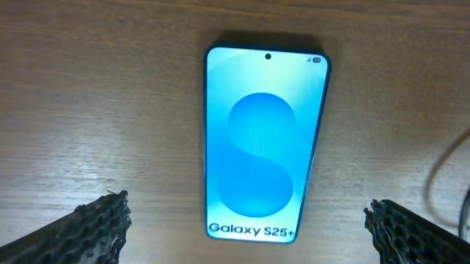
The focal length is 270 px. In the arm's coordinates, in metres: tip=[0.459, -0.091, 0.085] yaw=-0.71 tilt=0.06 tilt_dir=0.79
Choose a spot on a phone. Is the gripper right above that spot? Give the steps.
Phone: at (265, 88)
Where the gripper would land: (252, 119)
Gap right in the image ≈ 0.008 m
Gap up in the image ≈ 0.021 m
Image right, in the arm's axes = (cos(yaw), sin(yaw)) = (cos(-0.71), sin(-0.71)) = (0.758, -0.652)
Image up, in the arm's axes = (-sin(yaw), cos(yaw)) = (0.652, 0.758)
Move = gap right * image right + gap up * image up = 0.008 * (0.758, -0.652) + 0.021 * (0.652, 0.758) = (0.020, 0.011) m
Target = tip + move = (0.459, -0.091) + (0.020, 0.011) = (0.479, -0.080) m
Distance to move = sqrt(0.020^2 + 0.011^2) = 0.023 m
Lined up (within 0.02 m)? 0.023 >= 0.02, so no
